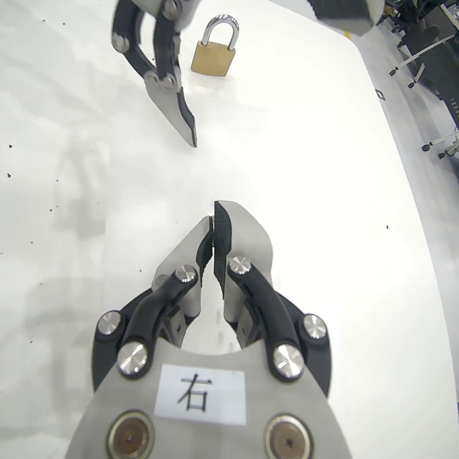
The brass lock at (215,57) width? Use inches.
1.6 inches
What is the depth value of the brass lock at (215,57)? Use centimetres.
24.0 centimetres
